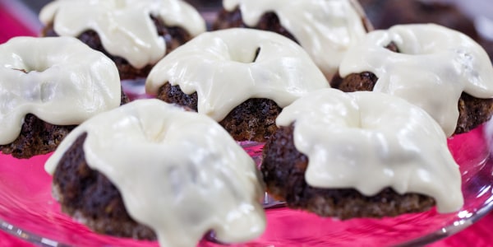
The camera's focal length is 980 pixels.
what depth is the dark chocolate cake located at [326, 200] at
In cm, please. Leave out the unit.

45.4

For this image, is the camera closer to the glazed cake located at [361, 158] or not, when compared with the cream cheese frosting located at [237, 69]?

Yes.

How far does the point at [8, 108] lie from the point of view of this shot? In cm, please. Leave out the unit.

51.4

